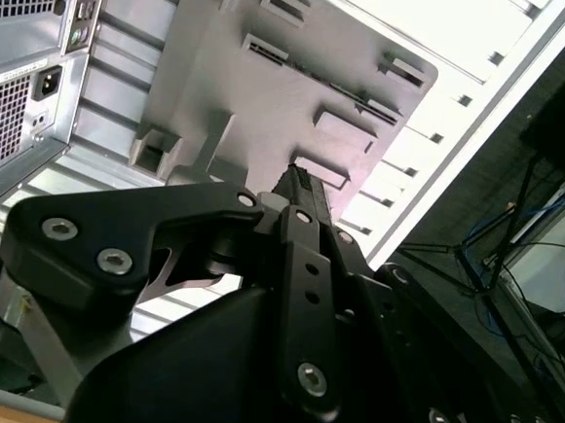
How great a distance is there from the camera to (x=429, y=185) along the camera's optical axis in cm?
39.2

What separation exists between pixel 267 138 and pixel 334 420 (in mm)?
315

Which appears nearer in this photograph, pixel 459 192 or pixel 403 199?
pixel 403 199

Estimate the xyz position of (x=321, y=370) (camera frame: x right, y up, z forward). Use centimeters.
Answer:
(0.7, -2.8, 6.9)

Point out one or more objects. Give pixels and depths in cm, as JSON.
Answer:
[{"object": "tray", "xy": [253, 92], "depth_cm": 33.9}]

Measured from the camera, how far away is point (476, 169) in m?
1.25

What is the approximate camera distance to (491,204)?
1.32 meters

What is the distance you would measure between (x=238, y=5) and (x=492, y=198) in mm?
1251

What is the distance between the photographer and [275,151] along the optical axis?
0.37 m

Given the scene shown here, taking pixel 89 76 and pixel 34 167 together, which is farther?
pixel 89 76

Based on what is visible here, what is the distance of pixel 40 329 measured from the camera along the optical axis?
0.235 feet

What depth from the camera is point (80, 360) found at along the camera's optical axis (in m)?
0.07

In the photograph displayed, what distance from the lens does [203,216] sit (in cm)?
10.2

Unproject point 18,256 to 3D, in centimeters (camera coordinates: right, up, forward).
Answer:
(-4.9, -0.8, 7.0)

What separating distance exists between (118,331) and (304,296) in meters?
0.04

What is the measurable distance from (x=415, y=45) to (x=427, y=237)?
1.16 meters

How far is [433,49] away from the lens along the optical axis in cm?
32.4
